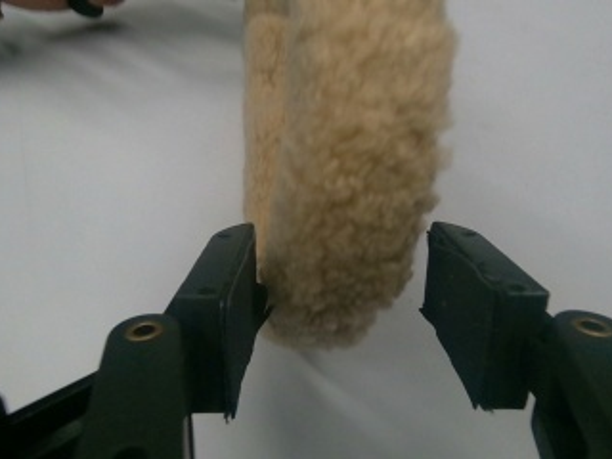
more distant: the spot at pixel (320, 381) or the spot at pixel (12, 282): the spot at pixel (12, 282)
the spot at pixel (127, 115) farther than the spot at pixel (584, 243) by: 3.0 inches
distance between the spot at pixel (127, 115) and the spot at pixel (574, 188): 9.9 inches
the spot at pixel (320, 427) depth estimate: 5.6 inches
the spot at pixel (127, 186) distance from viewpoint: 8.6 inches
